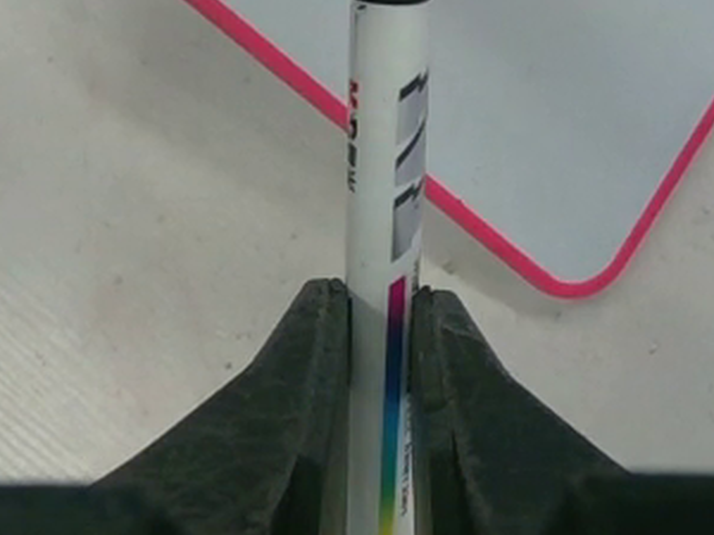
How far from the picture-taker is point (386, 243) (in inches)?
5.41

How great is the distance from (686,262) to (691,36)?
86mm

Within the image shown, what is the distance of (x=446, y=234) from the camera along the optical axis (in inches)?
15.32

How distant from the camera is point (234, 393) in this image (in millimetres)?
102

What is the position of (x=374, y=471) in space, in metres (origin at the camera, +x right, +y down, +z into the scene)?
(0.003, 0.028, 0.148)

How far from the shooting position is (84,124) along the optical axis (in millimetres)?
392

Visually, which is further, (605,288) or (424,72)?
(605,288)

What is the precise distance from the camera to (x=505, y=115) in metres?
0.33

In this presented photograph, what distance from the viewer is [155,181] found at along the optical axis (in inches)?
15.36

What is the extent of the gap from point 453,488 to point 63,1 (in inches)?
14.16

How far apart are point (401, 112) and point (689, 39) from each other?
0.859 feet

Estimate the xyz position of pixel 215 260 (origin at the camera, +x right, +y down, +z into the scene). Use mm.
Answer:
(-52, -3, 387)

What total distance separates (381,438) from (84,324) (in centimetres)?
26.1

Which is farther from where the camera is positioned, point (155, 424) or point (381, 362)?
point (155, 424)

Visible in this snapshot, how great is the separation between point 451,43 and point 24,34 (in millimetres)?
176

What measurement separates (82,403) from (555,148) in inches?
7.55

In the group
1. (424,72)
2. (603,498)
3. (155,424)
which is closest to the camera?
(603,498)

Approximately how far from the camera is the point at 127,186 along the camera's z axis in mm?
390

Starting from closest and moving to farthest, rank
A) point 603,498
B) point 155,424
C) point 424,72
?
point 603,498 < point 424,72 < point 155,424

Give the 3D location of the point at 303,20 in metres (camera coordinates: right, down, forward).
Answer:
(-0.015, -0.071, 0.294)

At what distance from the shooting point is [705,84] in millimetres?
365

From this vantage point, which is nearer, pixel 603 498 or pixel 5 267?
pixel 603 498

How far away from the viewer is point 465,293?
1.270 ft
